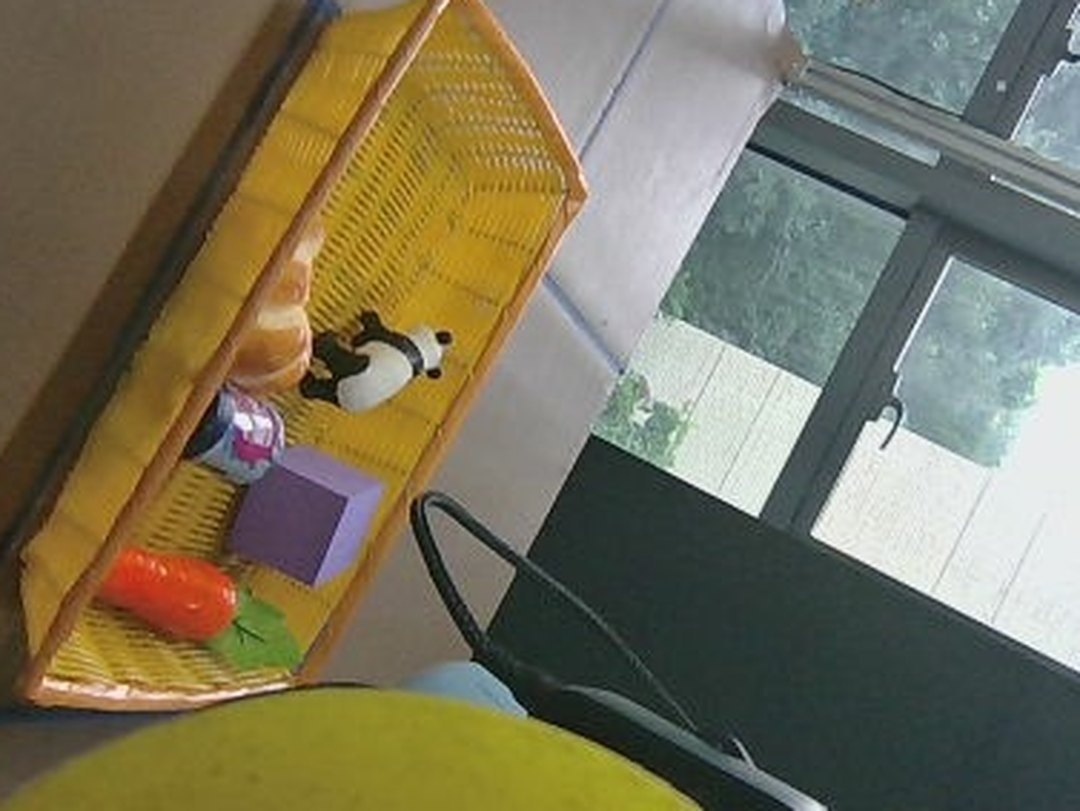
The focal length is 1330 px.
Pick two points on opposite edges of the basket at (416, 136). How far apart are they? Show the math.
True size ≈ 40.8 cm
Opposite edges: (117, 709), (499, 26)
Size in pixels = √((499 − 117)² + (709 − 26)²) = 783 px
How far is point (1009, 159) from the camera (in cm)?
142.8
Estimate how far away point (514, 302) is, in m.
0.91
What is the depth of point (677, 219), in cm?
141.3
